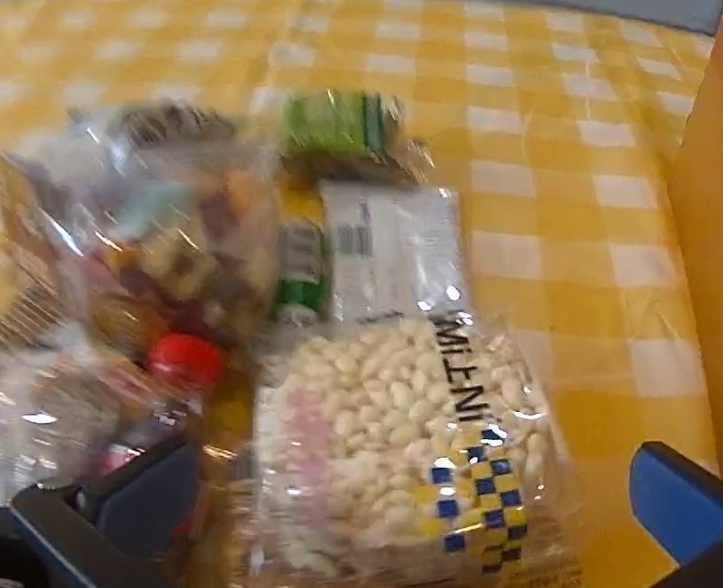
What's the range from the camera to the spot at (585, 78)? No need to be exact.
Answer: 16 inches.
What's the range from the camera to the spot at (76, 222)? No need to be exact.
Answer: 8 inches.
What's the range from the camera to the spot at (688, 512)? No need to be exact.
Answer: 4 inches.
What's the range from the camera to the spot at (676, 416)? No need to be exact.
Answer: 9 inches.
